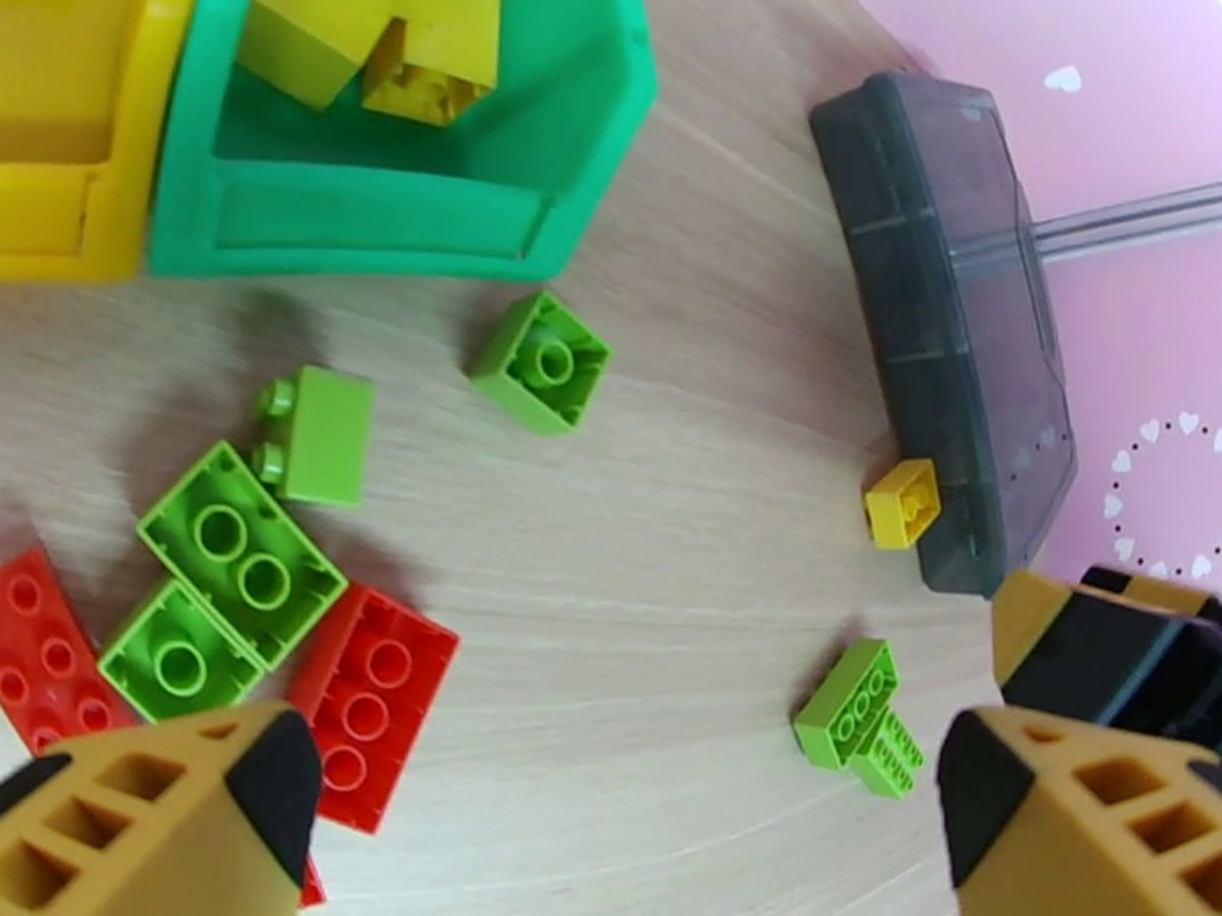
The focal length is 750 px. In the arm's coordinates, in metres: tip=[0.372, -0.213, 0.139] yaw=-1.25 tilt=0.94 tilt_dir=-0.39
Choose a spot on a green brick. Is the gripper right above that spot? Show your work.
Green brick: at (255, 573)
Going straight down, the gripper lands at: (345, 642)
Offset right in the image ≈ -0.022 m
Offset up in the image ≈ 0.016 m
Image right, in the arm's axes = (cos(yaw), sin(yaw)) = (cos(-1.25), sin(-1.25)) = (0.315, -0.949)
Image up, in the arm's axes = (-sin(yaw), cos(yaw)) = (0.949, 0.315)
Move = offset right * image right + offset up * image up = -0.022 * (0.315, -0.949) + 0.016 * (0.949, 0.315) = (0.008, 0.026) m
New position = tip + move = (0.372, -0.213) + (0.008, 0.026) = (0.380, -0.187) m
Distance to move = sqrt(0.008^2 + 0.026^2) = 0.027 m
Lined up (within 0.02 m)? 0.027 >= 0.02, so no
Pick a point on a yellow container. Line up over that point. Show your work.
Yellow container: at (45, 52)
Going straight down, the gripper lands at: (345, 642)
Offset right in the image ≈ -0.109 m
Offset up in the image ≈ 0.148 m
Image right, in the arm's axes = (cos(yaw), sin(yaw)) = (cos(-1.25), sin(-1.25)) = (0.315, -0.949)
Image up, in the arm's axes = (-sin(yaw), cos(yaw)) = (0.949, 0.315)
Move = offset right * image right + offset up * image up = -0.109 * (0.315, -0.949) + 0.148 * (0.949, 0.315) = (0.106, 0.150) m
New position = tip + move = (0.372, -0.213) + (0.106, 0.150) = (0.478, -0.063) m
Distance to move = sqrt(0.106^2 + 0.150^2) = 0.184 m
Lined up to begin with (within 0.02 m)? 0.184 >= 0.02, so no
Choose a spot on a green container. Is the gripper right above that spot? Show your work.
Green container: at (271, 186)
Going straight down, the gripper lands at: (345, 642)
Offset right in the image ≈ -0.034 m
Offset up in the image ≈ 0.101 m
Image right, in the arm's axes = (cos(yaw), sin(yaw)) = (cos(-1.25), sin(-1.25)) = (0.315, -0.949)
Image up, in the arm's axes = (-sin(yaw), cos(yaw)) = (0.949, 0.315)
Move = offset right * image right + offset up * image up = -0.034 * (0.315, -0.949) + 0.101 * (0.949, 0.315) = (0.085, 0.064) m
New position = tip + move = (0.372, -0.213) + (0.085, 0.064) = (0.457, -0.149) m
Distance to move = sqrt(0.085^2 + 0.064^2) = 0.106 m
Lined up (within 0.02 m)? 0.106 >= 0.02, so no
